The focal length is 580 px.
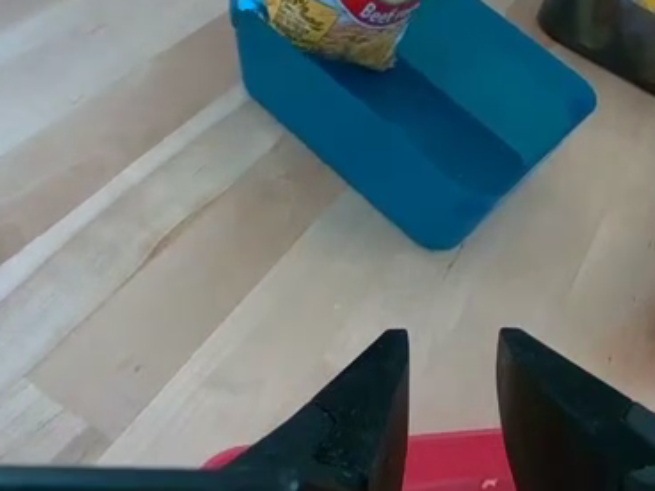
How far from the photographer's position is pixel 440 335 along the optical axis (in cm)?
29.4

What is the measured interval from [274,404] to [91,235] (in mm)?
120

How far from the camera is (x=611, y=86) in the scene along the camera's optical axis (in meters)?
0.429

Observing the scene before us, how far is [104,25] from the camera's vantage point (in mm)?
364

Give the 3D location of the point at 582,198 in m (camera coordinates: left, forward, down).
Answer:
(-0.168, 0.362, -0.031)

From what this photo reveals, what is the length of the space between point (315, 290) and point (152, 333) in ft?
0.259

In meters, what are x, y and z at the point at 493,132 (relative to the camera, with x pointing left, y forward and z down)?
(-0.112, 0.377, -0.076)

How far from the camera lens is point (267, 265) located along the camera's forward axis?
11.72 inches

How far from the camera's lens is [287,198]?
0.322 m

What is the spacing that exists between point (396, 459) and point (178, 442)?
19.1 centimetres

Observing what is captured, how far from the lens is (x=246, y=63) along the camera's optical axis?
0.323m

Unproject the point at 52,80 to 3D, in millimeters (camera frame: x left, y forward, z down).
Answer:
(149, 336, -90)

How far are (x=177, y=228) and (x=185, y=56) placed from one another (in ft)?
0.409

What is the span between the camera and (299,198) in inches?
12.72

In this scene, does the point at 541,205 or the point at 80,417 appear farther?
the point at 541,205

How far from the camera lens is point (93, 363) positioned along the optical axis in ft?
0.851

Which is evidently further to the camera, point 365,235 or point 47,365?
point 365,235

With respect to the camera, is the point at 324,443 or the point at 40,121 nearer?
the point at 324,443

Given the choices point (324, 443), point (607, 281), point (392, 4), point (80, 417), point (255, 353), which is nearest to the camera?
point (324, 443)

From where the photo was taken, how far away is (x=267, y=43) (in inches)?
11.74

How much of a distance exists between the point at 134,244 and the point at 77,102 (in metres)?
0.097

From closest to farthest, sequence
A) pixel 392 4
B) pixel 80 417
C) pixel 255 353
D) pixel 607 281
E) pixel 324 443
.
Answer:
pixel 324 443, pixel 80 417, pixel 255 353, pixel 392 4, pixel 607 281

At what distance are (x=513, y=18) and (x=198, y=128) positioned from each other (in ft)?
0.899
